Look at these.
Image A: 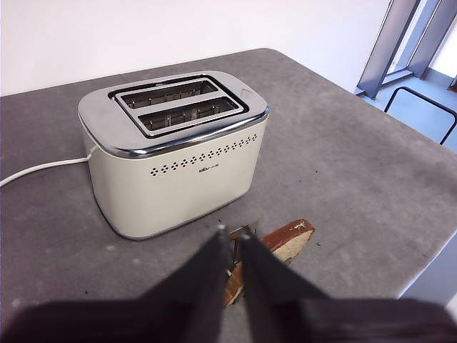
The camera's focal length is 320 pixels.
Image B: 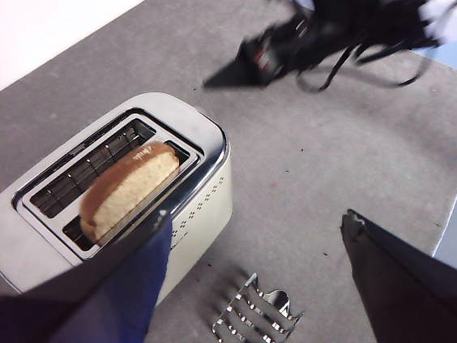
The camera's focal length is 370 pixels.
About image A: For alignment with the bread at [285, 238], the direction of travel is right.
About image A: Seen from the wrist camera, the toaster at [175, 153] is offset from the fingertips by 2.8 in to the left.
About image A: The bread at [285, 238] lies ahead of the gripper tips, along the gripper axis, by 8.1 in.
